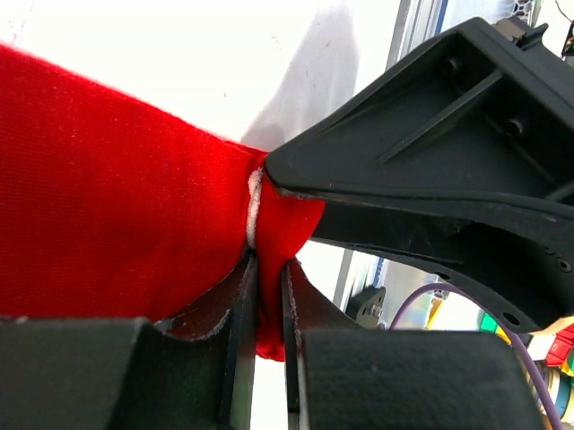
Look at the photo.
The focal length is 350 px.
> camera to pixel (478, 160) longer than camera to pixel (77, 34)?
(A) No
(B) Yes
(B) Yes
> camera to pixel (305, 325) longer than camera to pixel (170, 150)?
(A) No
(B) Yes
(A) No
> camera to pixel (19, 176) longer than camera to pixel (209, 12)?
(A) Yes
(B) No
(B) No
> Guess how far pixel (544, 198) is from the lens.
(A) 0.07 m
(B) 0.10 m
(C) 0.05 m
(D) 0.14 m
(B) 0.10 m
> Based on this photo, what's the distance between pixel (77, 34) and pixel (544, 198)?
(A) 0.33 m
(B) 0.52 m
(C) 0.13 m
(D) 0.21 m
(C) 0.13 m
